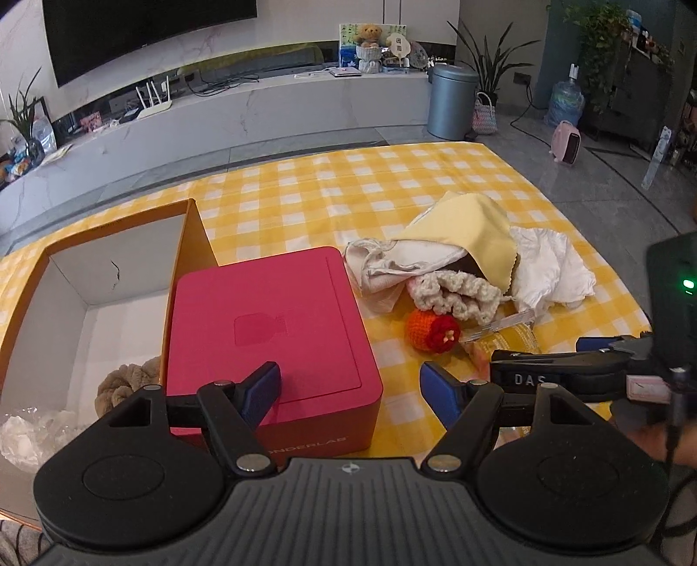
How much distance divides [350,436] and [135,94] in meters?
2.07

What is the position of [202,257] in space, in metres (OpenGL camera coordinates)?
(-0.143, 0.033, -0.293)

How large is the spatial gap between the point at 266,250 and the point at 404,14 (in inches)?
73.98

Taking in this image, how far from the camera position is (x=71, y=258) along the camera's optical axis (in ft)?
0.91

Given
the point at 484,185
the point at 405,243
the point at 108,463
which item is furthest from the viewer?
the point at 484,185

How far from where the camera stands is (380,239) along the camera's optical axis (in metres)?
0.41

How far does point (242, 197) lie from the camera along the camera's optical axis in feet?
1.58

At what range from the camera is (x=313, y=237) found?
1.354 feet

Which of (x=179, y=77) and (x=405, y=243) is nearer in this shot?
(x=405, y=243)

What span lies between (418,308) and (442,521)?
24.1cm

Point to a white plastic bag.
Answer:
[26,436]

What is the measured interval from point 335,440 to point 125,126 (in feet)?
6.05

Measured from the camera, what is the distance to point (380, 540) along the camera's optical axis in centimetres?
4.2

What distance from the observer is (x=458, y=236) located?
0.30m

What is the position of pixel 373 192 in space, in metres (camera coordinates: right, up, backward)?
(0.035, 0.151, -0.482)

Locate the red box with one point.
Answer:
[270, 330]

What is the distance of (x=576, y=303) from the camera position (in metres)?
0.34

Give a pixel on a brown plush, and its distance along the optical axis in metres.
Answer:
(126, 383), 0.228 metres

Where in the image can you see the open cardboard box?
(57, 313)

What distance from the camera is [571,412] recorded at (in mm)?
74

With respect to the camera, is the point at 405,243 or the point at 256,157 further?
the point at 256,157
